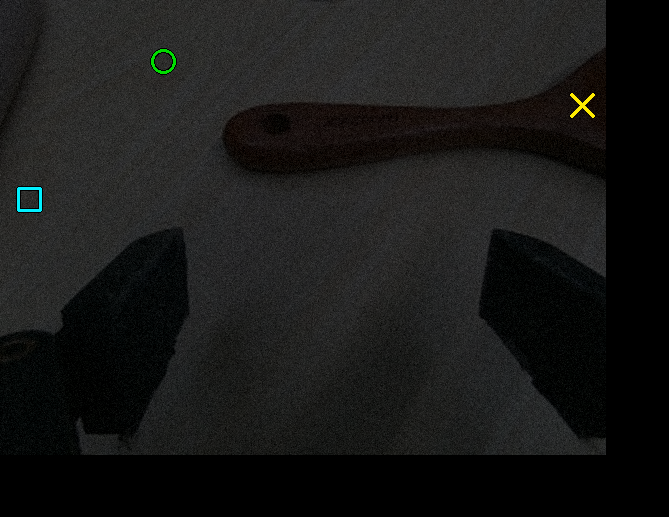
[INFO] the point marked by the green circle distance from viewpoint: 0.17 metres
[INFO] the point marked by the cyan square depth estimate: 0.14 metres
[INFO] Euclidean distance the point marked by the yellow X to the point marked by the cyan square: 0.19 metres
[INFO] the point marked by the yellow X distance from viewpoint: 0.14 metres
